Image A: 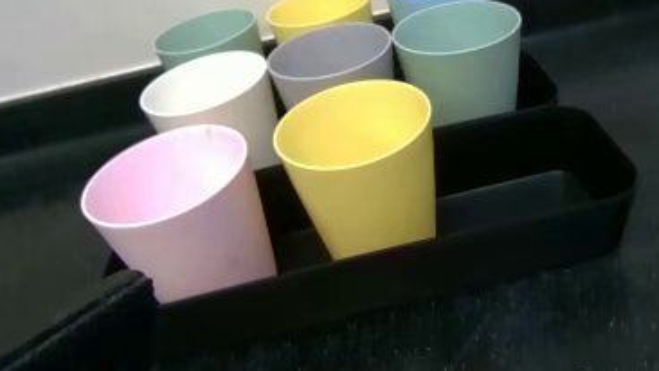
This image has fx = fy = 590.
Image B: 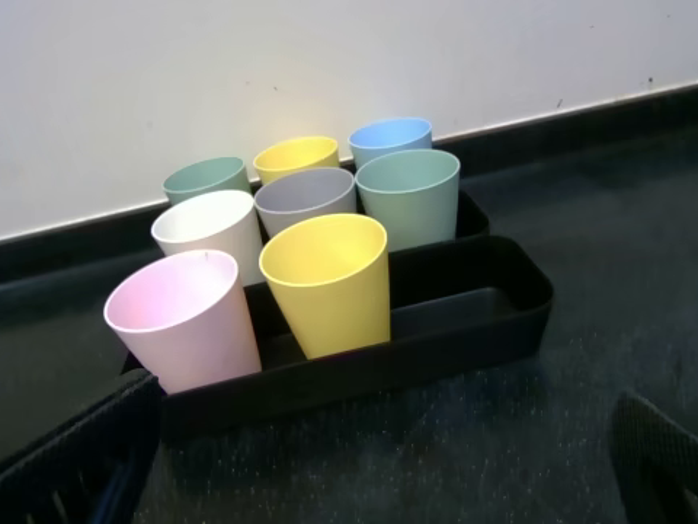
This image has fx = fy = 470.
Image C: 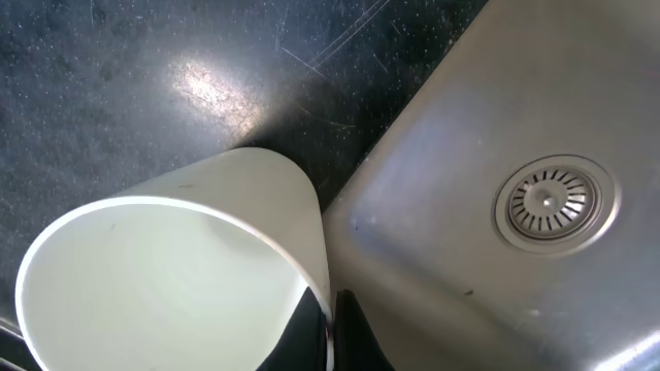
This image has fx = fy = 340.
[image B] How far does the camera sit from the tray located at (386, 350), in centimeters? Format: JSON {"estimate_cm": 26.3}
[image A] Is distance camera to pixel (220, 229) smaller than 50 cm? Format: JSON {"estimate": true}
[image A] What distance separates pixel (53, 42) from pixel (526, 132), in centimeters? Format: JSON {"estimate_cm": 39.0}
